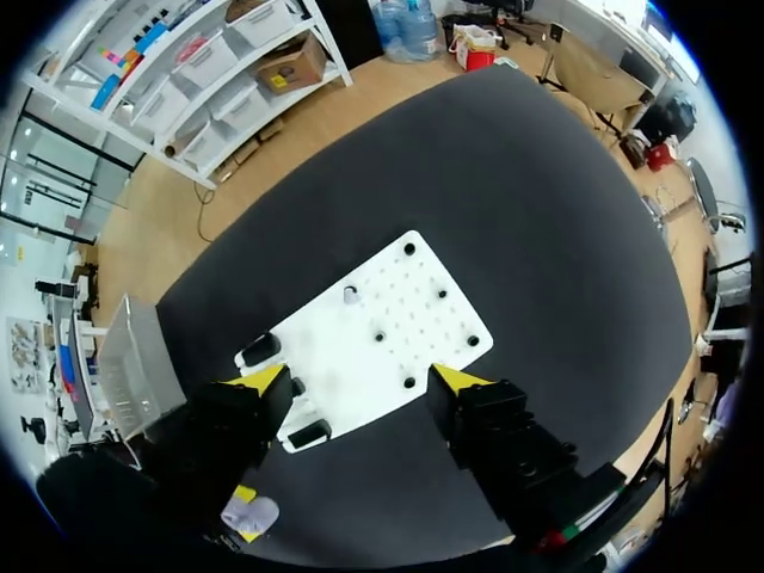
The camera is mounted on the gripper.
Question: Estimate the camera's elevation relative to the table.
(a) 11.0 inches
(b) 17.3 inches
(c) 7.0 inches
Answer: a

